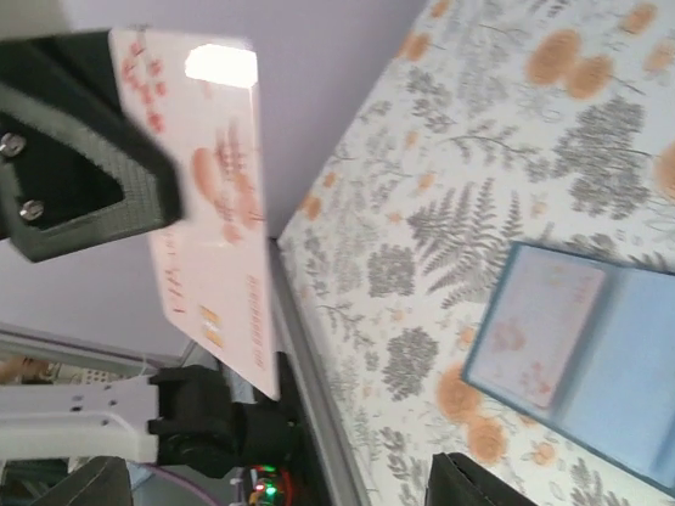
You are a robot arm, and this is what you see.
Suppose the image is cut down the middle and the two halves trade places. Would the card holder @ (668, 392) then sit in the left-hand half?

Yes.

If a pan meant to centre the card holder @ (668, 392) went the right way but far too far, which edge of the view would the card holder @ (668, 392) drift toward, left or right?

Left.

